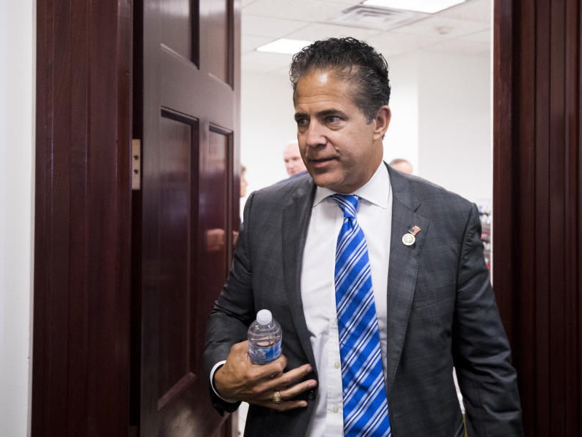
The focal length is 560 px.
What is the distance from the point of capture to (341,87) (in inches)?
45.6

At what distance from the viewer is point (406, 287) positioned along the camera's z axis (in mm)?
1134

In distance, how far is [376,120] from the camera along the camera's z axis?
124 cm

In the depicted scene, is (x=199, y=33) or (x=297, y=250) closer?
(x=297, y=250)

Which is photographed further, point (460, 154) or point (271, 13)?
point (460, 154)

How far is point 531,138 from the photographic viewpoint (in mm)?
1297

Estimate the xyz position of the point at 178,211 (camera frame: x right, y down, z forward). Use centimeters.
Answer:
(-31, -2, 152)

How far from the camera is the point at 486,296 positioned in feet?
3.89

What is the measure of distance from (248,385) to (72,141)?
0.62m

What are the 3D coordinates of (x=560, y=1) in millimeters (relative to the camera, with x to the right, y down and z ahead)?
(601, -484, 1240)

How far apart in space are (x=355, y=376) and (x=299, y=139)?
51cm

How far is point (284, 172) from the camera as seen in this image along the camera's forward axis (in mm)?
7555

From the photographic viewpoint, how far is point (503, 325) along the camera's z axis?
4.45 feet

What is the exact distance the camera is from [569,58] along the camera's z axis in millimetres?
1218

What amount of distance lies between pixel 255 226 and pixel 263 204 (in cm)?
6

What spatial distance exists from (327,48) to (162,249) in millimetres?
647

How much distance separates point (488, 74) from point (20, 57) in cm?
598

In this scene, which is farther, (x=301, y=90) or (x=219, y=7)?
(x=219, y=7)

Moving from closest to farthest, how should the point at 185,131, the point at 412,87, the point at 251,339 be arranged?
1. the point at 251,339
2. the point at 185,131
3. the point at 412,87

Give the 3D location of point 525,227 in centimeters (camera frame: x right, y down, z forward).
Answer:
(56, 2, 132)

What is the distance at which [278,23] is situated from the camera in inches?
196

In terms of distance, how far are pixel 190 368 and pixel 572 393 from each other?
101cm

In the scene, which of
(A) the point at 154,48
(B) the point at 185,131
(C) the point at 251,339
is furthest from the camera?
(B) the point at 185,131
